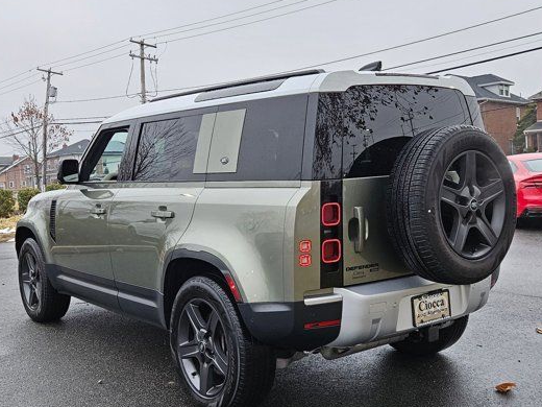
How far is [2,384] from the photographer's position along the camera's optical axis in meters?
4.14

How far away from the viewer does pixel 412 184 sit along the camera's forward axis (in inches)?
119

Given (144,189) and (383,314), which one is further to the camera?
(144,189)

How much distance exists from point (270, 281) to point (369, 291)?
55cm

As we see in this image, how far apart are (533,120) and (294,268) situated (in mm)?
51945

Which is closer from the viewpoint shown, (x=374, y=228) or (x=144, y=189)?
(x=374, y=228)

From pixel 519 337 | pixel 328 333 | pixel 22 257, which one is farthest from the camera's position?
pixel 22 257

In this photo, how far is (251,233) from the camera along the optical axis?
3.18 m

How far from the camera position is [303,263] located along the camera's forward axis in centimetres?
300

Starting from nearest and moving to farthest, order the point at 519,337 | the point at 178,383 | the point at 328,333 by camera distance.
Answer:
the point at 328,333, the point at 178,383, the point at 519,337

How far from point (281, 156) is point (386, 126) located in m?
0.65

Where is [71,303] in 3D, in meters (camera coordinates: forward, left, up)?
(6.81, 2.36, -1.18)

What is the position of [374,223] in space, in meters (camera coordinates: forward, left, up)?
(3.23, -0.58, -0.11)

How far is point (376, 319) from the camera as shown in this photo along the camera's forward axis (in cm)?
311

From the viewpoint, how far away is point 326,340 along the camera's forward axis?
3066mm

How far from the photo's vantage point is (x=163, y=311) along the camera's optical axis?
394cm

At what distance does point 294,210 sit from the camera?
9.81 feet

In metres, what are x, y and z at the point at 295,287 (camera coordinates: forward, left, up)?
(3.00, -0.13, -0.44)

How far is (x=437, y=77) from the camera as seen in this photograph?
3.69m

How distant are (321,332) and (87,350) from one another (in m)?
2.67

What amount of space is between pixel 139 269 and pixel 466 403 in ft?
7.73

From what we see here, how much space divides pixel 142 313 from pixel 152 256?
510 mm

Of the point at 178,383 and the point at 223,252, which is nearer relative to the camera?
the point at 223,252
